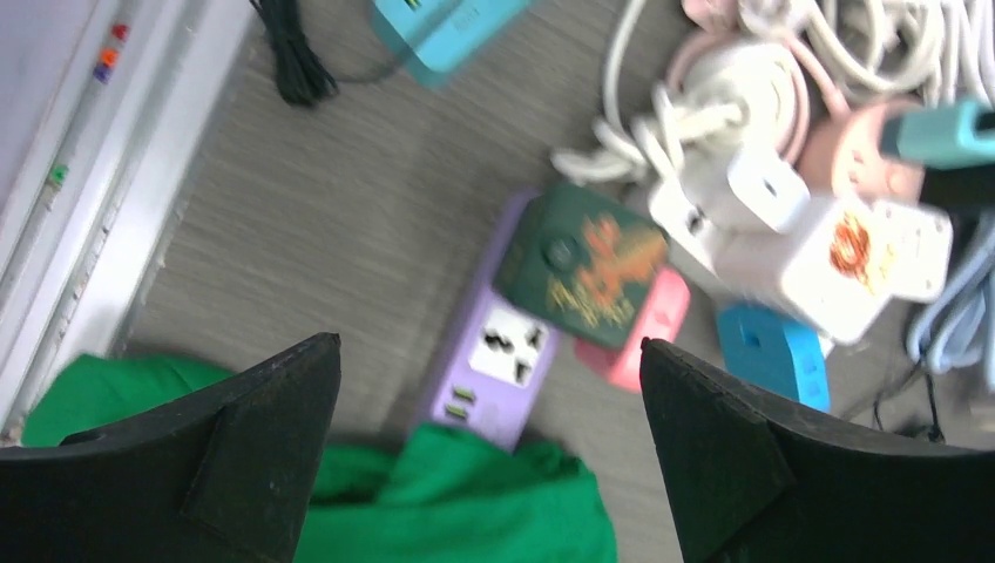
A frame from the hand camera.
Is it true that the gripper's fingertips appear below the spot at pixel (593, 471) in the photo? No.
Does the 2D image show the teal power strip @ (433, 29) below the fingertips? No.
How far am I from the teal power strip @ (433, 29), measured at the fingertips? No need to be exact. 164 millimeters.
